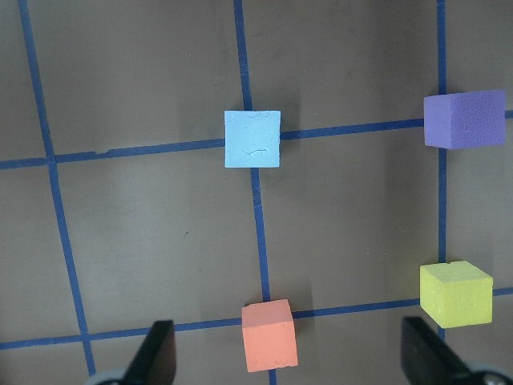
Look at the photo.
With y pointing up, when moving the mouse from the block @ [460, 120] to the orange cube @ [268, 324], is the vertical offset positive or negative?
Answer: negative
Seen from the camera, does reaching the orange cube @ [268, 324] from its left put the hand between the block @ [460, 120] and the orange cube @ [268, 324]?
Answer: no
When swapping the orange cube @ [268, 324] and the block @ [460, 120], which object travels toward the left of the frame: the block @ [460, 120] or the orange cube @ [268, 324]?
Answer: the block
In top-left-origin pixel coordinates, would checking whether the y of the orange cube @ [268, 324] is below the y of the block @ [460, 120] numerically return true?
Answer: no
